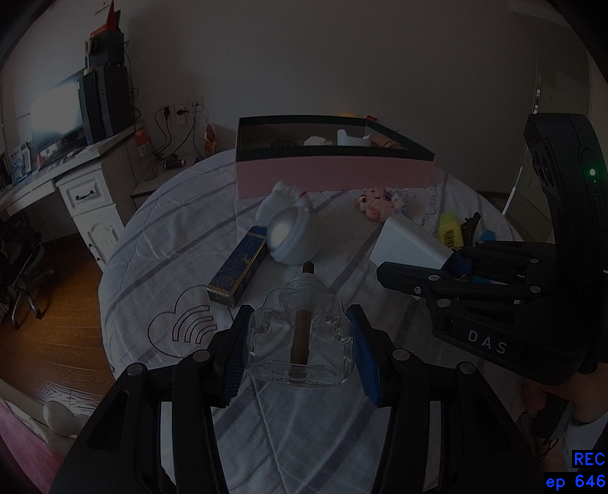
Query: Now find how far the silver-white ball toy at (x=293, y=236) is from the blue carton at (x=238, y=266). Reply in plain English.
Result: The blue carton at (x=238, y=266) and the silver-white ball toy at (x=293, y=236) sit about 4.5cm from each other.
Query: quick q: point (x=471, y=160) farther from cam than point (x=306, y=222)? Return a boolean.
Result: true
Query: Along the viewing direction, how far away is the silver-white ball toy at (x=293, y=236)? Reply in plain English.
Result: The camera is separated from the silver-white ball toy at (x=293, y=236) by 16.3cm.
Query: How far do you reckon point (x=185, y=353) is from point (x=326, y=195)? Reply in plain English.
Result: The distance separating point (x=185, y=353) and point (x=326, y=195) is roughly 22.8cm.
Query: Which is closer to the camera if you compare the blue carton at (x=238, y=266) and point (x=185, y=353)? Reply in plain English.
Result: In the comparison between the blue carton at (x=238, y=266) and point (x=185, y=353), the closer to the camera is point (x=185, y=353).
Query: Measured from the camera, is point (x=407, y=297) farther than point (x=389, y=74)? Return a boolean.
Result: false
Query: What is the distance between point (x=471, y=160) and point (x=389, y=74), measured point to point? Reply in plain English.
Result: A string stretched from point (x=471, y=160) to point (x=389, y=74) would measure 126.6cm.
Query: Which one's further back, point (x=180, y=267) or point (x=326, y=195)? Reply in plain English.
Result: Out of point (x=180, y=267) and point (x=326, y=195), the one further from the camera is point (x=326, y=195).
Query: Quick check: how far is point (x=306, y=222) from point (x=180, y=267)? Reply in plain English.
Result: The Euclidean distance from point (x=306, y=222) to point (x=180, y=267) measures 11.0cm.
